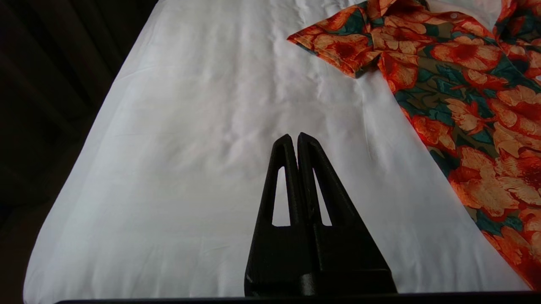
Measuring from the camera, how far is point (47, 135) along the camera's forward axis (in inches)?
36.03

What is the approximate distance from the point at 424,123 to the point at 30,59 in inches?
44.21

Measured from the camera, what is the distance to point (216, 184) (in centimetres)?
33.6

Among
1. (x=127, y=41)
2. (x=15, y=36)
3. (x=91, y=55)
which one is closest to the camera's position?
(x=15, y=36)

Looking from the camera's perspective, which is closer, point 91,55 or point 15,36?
point 15,36

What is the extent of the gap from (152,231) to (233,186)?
0.333 ft

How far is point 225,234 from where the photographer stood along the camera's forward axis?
0.310 metres

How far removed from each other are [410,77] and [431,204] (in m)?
0.220

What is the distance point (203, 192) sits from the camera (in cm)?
33.3

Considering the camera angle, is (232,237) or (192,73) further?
(192,73)

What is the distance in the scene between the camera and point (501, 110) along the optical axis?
0.393 metres

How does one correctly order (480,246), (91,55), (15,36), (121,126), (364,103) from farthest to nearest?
(91,55) → (15,36) → (364,103) → (121,126) → (480,246)

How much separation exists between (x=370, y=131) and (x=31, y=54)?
3.498 ft

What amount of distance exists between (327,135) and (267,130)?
8.2 centimetres

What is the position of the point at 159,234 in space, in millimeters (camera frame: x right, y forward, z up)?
(-120, 301, -83)

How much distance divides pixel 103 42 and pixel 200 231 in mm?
1282

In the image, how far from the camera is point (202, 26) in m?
0.556

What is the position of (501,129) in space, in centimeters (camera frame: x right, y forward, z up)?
(31.9, 37.4, 3.9)

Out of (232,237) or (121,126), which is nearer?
(232,237)

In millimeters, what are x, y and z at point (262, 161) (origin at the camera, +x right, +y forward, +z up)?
(-9, 341, -4)

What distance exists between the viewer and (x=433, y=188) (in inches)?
12.81

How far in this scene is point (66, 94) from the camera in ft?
3.410

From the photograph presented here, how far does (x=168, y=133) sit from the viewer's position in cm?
35.6
